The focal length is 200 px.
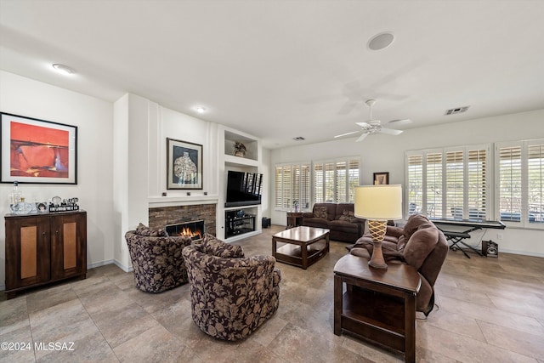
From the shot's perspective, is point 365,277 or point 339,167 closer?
point 365,277

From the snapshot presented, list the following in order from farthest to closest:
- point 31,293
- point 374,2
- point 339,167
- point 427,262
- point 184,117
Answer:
1. point 339,167
2. point 184,117
3. point 31,293
4. point 427,262
5. point 374,2

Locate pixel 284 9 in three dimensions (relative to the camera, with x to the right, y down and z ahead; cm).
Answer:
(11, -155, 179)

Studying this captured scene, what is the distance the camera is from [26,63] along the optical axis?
8.59 feet

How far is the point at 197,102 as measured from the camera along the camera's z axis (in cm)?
379

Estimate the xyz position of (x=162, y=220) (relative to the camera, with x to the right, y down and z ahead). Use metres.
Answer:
(-2.19, 0.78, 3.98)

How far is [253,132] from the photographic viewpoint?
573cm

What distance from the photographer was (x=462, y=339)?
1890 mm

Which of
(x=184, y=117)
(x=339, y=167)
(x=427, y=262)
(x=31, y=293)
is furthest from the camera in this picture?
(x=339, y=167)

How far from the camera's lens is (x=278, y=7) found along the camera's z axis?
5.78ft

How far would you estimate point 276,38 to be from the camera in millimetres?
2135

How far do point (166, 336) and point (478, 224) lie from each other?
19.2 feet

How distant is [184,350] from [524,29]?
14.7ft

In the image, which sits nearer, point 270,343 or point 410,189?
point 270,343

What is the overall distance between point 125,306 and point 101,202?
7.03 feet

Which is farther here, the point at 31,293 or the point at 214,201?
the point at 214,201

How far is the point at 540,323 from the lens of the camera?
2123 mm

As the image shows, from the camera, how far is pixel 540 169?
13.4 feet

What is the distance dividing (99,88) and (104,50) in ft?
4.27

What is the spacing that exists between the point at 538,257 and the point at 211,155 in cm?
739

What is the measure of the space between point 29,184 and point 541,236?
933cm

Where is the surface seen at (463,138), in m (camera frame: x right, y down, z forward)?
(4.62, -1.02, 4.79)

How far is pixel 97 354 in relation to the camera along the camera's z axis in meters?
1.73
